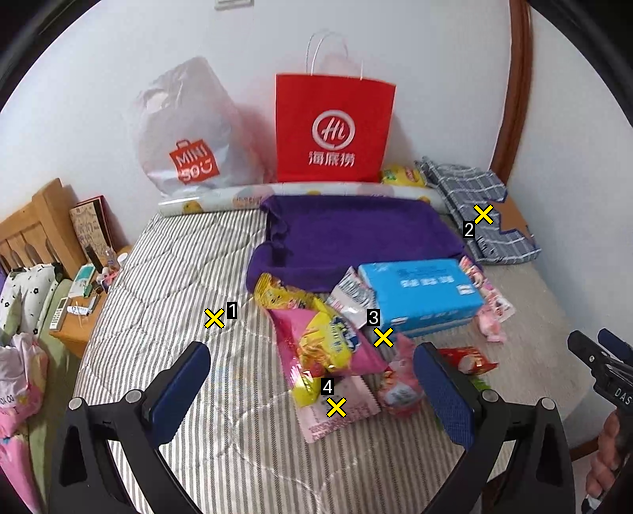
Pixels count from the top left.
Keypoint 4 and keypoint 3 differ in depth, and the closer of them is keypoint 4.
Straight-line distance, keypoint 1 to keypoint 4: 0.186 meters.
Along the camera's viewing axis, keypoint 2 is 0.458 meters out.
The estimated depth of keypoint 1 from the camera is 0.292 meters.
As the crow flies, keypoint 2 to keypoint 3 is 0.435 meters.
